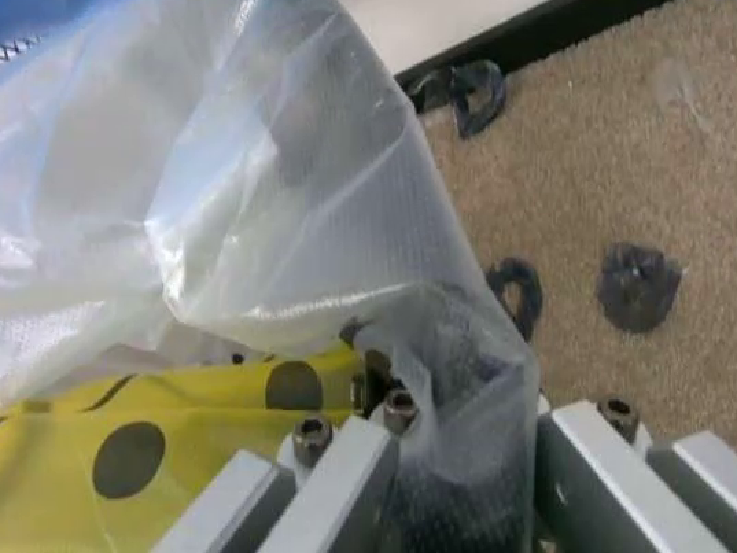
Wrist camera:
Input: how much further is the spot at pixel (660,34) than the spot at pixel (626,269) from the cam
Use inches. Reply in plain English.
Output: 2.4 inches more distance.
Input: What's the depth of the spot at pixel (465,122) in this frame, in inches? Reply in plain English.
Output: 19.1 inches from the camera.
Input: Distance between the spot at pixel (574,2) and the spot at pixel (660,34) please
Use inches. Reply in plain English.
Output: Around 3.5 inches, point to point.
Input: For the spot at pixel (711,104) and the spot at pixel (574,2), whose distance to the camera is larger? Reply in plain English.
Output: The spot at pixel (574,2), I'd say.
Input: Please report the distance between the lens and the spot at pixel (680,37). Use inches. Reply in plain English.
Output: About 17.0 inches from the camera.
